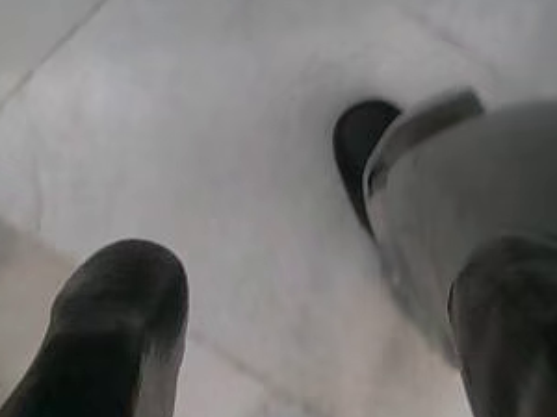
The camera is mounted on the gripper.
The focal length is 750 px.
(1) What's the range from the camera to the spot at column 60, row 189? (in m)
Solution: 0.597
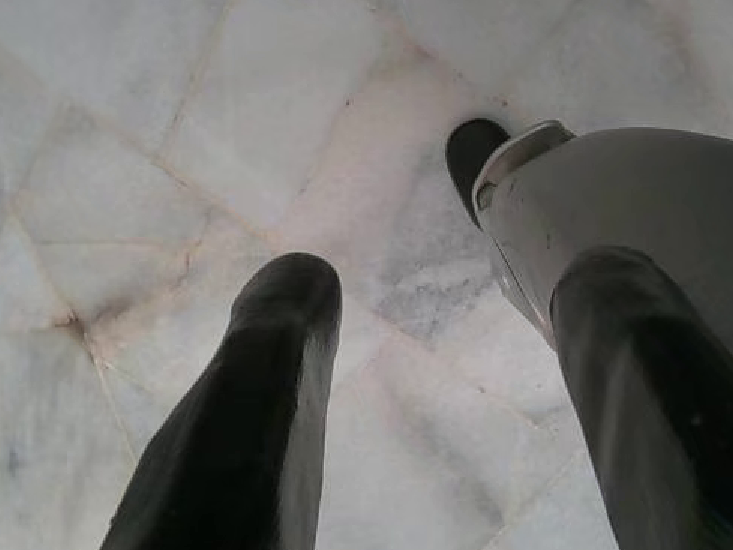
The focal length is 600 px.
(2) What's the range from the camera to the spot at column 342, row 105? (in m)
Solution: 0.564
